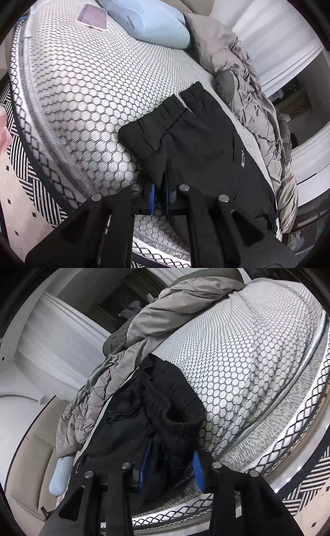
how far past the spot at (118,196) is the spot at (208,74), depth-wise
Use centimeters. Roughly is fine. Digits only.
60

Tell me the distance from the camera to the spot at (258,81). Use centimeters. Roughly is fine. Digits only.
72

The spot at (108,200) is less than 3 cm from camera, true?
no

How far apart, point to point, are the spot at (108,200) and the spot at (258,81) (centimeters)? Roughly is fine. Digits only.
110

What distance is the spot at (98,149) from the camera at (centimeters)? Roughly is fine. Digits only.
11

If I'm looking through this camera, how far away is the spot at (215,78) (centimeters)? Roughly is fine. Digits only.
70

